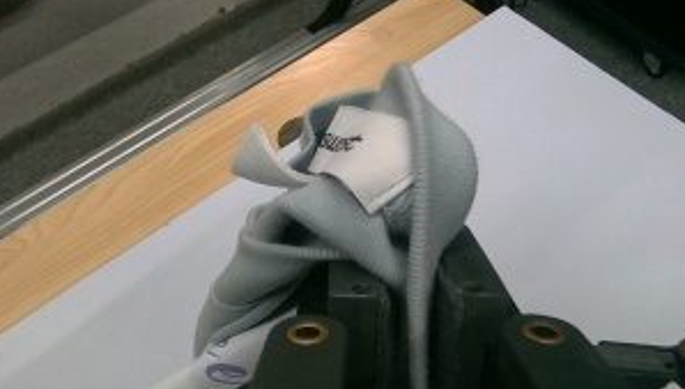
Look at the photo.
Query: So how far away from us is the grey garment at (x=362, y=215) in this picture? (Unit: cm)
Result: about 9.0 cm
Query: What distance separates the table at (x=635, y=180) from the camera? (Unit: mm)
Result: about 420 mm
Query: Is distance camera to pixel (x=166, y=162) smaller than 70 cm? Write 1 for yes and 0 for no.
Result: 1
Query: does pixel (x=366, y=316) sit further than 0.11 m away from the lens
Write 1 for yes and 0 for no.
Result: 0
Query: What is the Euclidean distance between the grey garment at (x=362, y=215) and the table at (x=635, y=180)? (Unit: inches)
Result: about 16.1 in
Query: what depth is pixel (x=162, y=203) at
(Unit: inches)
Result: about 17.6 in
